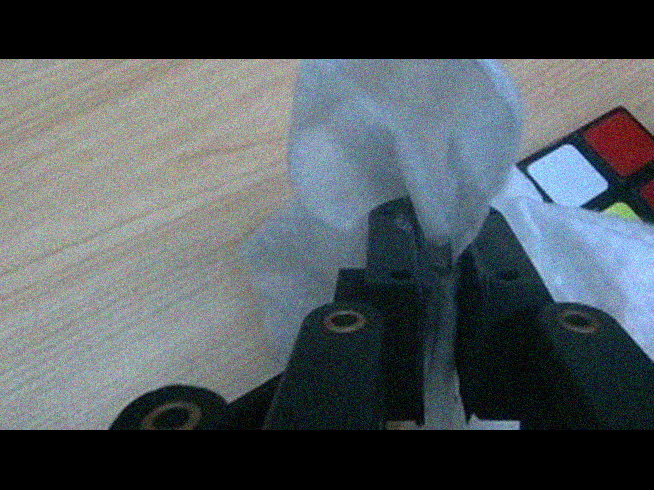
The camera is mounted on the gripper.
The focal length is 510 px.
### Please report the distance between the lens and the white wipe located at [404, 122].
About 3.3 inches from the camera.

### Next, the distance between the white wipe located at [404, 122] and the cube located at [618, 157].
roughly 2.3 inches

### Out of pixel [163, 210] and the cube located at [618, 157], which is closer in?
That would be the cube located at [618, 157].

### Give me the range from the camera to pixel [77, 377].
Around 6.0 inches.

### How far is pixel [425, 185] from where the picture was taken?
Somewhere near 3.4 inches.

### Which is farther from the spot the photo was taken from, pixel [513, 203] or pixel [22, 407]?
Looks like pixel [22, 407].

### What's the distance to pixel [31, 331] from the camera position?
6.3 inches from the camera.

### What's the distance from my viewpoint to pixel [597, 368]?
Roughly 2.2 inches from the viewpoint.

